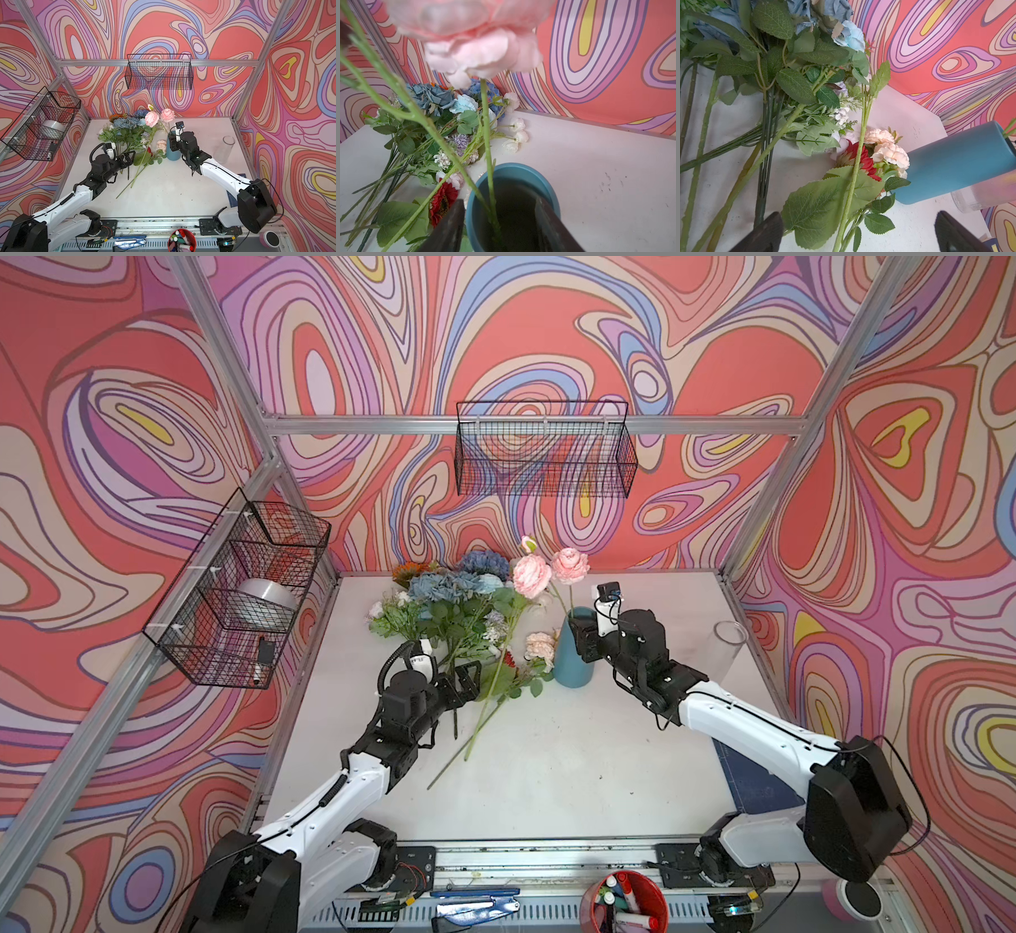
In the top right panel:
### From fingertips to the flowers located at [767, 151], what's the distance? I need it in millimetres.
The gap is 118 millimetres.

